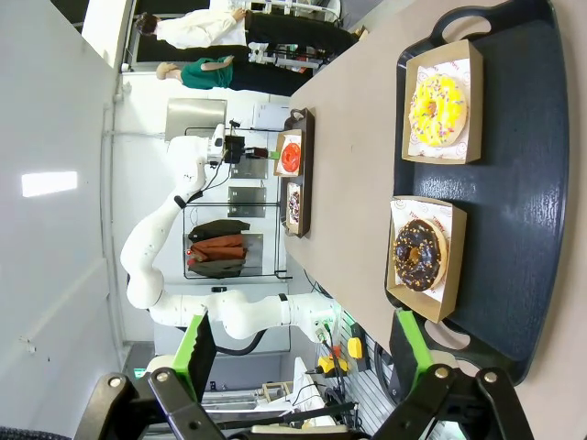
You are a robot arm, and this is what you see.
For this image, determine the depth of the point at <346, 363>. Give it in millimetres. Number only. 1040
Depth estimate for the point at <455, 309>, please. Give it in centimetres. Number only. 37.7
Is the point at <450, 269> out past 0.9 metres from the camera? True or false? False.
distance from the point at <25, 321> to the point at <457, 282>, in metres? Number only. 2.774
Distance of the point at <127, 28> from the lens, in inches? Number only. 148.2
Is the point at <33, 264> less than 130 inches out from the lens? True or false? True.
